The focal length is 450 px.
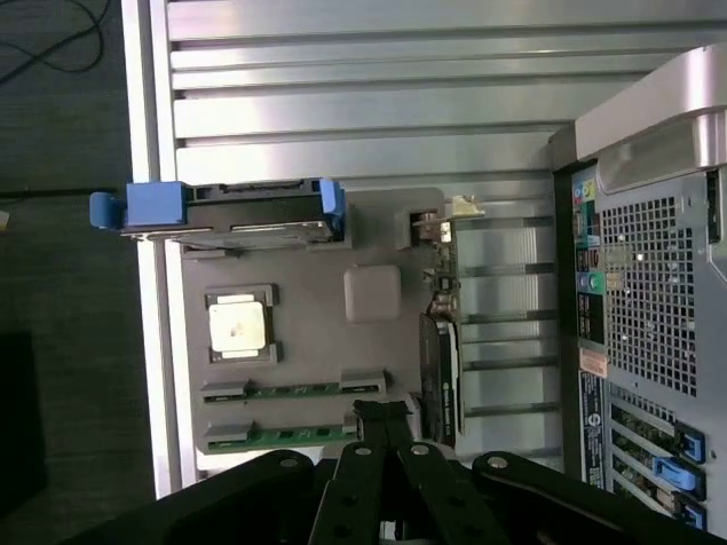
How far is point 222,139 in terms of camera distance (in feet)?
1.234

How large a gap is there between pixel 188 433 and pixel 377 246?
22.4 cm

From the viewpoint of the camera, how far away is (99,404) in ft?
3.932

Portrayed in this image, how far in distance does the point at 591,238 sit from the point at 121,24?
136.1 cm

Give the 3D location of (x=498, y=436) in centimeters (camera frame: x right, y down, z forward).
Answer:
(11.6, 14.1, 38.3)

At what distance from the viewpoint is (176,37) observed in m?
0.371

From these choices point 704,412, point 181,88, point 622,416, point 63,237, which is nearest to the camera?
point 704,412

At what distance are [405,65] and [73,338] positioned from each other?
3.966 feet

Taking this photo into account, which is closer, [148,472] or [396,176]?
[396,176]

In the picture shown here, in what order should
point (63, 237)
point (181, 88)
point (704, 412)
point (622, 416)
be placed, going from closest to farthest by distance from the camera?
1. point (704, 412)
2. point (622, 416)
3. point (181, 88)
4. point (63, 237)

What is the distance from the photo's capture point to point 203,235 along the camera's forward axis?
0.229 metres

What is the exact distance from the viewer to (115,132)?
3.962ft

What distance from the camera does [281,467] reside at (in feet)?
0.317

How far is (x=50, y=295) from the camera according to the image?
119.7 centimetres

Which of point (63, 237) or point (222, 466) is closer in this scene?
point (222, 466)

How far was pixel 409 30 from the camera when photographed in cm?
37.5

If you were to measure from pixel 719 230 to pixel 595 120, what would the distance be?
108 millimetres

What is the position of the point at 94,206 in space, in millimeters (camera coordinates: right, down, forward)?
(-125, -30, 207)

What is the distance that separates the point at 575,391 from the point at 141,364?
114.6 centimetres

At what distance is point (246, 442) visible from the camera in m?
0.350

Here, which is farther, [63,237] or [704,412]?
[63,237]

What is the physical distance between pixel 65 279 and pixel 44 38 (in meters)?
0.652

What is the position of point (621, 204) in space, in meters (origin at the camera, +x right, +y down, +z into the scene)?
(0.172, -0.045, 0.299)
